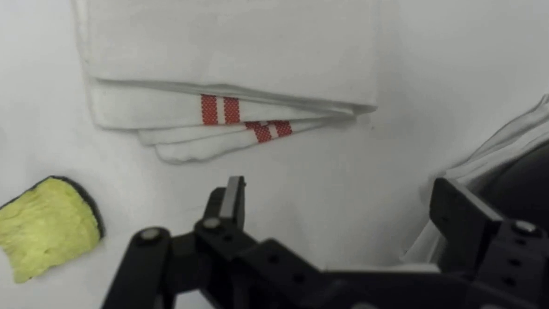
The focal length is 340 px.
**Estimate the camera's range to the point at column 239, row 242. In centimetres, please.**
10.6 centimeters or so.

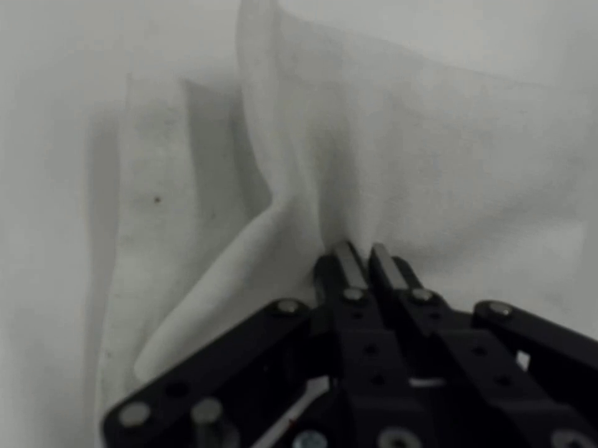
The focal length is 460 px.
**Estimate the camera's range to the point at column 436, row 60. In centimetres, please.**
17.3 centimeters or so.

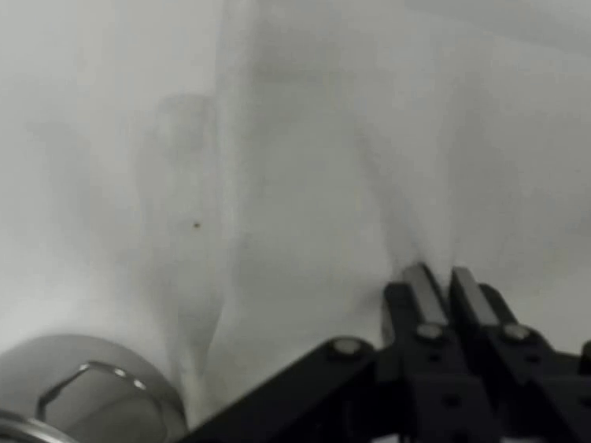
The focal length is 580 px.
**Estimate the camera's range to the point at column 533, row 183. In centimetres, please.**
18.1 centimeters or so.

